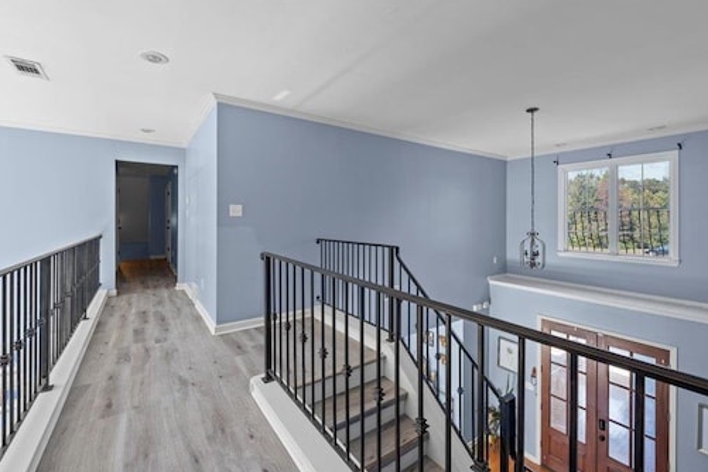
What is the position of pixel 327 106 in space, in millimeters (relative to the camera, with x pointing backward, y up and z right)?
(-4180, 1533, -315)

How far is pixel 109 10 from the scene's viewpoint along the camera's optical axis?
225 centimetres

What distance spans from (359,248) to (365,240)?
30cm

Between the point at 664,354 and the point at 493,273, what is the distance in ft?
9.45

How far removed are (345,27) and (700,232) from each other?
220 inches

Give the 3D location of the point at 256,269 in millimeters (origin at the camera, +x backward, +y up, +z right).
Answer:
(-4160, -358, -1103)

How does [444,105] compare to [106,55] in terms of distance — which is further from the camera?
[444,105]

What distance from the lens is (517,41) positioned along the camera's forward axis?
104 inches

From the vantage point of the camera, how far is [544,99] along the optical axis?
392cm

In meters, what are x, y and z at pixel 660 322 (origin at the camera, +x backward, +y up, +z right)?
(-4.90, -1.14, 4.11)

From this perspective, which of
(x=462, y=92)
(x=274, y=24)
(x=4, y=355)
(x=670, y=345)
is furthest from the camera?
(x=670, y=345)

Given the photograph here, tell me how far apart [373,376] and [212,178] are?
105 inches

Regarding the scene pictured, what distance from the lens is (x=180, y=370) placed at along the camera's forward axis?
2984mm

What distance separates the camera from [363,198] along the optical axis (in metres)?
5.09

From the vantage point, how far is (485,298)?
23.2ft

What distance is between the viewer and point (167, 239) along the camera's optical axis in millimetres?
8873

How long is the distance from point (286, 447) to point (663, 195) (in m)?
6.19

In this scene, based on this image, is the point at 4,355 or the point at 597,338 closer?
the point at 4,355

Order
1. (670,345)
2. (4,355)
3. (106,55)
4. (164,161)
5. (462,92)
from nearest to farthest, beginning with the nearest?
(4,355) → (106,55) → (462,92) → (670,345) → (164,161)

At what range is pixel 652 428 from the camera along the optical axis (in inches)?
203

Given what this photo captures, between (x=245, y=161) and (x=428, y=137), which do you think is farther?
(x=428, y=137)

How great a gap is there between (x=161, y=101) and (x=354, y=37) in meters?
2.55

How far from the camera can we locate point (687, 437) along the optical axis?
4720 mm
